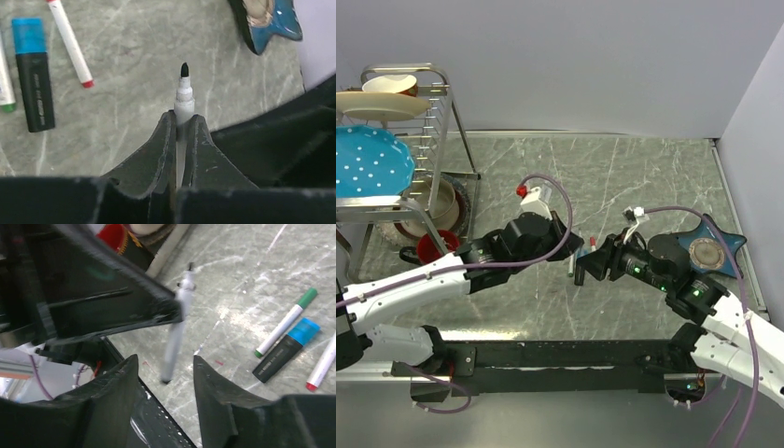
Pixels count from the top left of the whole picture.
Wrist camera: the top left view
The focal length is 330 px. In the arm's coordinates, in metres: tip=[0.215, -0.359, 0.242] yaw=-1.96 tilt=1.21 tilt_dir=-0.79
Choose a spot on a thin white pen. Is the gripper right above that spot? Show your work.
Thin white pen: pixel (183, 99)
Where the gripper would land: (22, 127)
Offset right in the image ≈ -0.008 m (measured in the arm's xy plane; from this camera angle, the point appears right of the landing spot)
Offset up in the image ≈ 0.009 m
Image right, in the arm's axes = (cos(yaw), sin(yaw)) = (cos(-1.96), sin(-1.96)) = (-0.379, -0.925)
Image up, in the arm's axes = (-sin(yaw), cos(yaw)) = (0.925, -0.379)
Move = offset right · image right + offset up · image up = -0.008 · (-0.379, -0.925) + 0.009 · (0.925, -0.379) = (0.011, 0.004) m
Target = tip + move = (0.215, -0.359) + (0.011, 0.004) = (0.226, -0.355) m
Distance to move = √(0.011² + 0.004²) = 0.012 m
Lined up (within 0.02 m)? 0.012 < 0.02, so yes
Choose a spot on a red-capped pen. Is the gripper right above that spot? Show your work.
Red-capped pen: pixel (67, 33)
Where the gripper would land: (22, 127)
Offset right in the image ≈ 0.030 m
Offset up in the image ≈ 0.095 m
Image right, in the arm's axes = (cos(yaw), sin(yaw)) = (cos(-1.96), sin(-1.96)) = (-0.379, -0.925)
Image up, in the arm's axes = (-sin(yaw), cos(yaw)) = (0.925, -0.379)
Move = offset right · image right + offset up · image up = 0.030 · (-0.379, -0.925) + 0.095 · (0.925, -0.379) = (0.077, -0.064) m
Target = tip + move = (0.215, -0.359) + (0.077, -0.064) = (0.292, -0.423) m
Distance to move = √(0.077² + (-0.064)²) = 0.100 m
Lined up (within 0.02 m)? 0.100 ≥ 0.02, so no
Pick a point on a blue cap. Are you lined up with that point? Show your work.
Blue cap: pixel (29, 35)
Where the gripper would land: (22, 127)
Offset right in the image ≈ -0.008 m (measured in the arm's xy plane; from this camera angle, the point appears right of the landing spot)
Offset up in the image ≈ 0.082 m
Image right, in the arm's axes = (cos(yaw), sin(yaw)) = (cos(-1.96), sin(-1.96)) = (-0.379, -0.925)
Image up, in the arm's axes = (-sin(yaw), cos(yaw)) = (0.925, -0.379)
Move = offset right · image right + offset up · image up = -0.008 · (-0.379, -0.925) + 0.082 · (0.925, -0.379) = (0.079, -0.024) m
Target = tip + move = (0.215, -0.359) + (0.079, -0.024) = (0.294, -0.383) m
Distance to move = √(0.079² + (-0.024)²) = 0.083 m
Lined up (within 0.02 m)? 0.083 ≥ 0.02, so no
